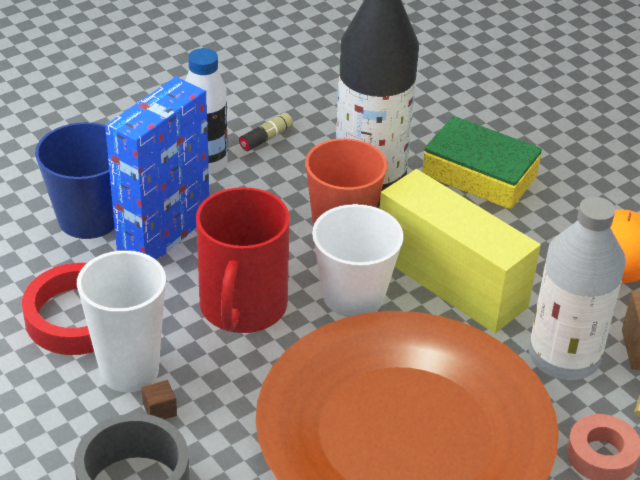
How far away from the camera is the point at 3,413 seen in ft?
3.86

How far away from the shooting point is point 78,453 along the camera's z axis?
1087mm

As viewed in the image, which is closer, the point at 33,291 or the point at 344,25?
the point at 33,291

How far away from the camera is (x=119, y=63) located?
1583 mm

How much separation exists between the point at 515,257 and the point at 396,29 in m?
0.24

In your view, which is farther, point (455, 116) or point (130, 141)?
point (455, 116)

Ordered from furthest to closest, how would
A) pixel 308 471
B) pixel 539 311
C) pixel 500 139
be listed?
pixel 500 139 → pixel 539 311 → pixel 308 471

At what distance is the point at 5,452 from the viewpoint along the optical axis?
114.6cm

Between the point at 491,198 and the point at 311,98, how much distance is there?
0.857ft

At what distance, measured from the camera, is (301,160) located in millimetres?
1458

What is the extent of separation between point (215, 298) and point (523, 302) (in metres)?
0.29

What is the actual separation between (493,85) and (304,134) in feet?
0.80

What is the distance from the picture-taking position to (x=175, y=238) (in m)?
1.34

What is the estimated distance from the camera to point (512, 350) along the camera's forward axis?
48.24 inches

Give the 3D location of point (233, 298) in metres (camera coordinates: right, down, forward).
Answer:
(-0.079, 0.054, 1.231)

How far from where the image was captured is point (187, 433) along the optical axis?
1.17 metres

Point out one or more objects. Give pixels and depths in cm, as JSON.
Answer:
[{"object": "cup", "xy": [125, 329], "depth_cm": 113.5}, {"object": "cube", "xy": [159, 400], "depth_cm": 116.3}]

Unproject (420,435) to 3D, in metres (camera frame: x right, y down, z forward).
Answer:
(0.088, 0.171, 1.170)
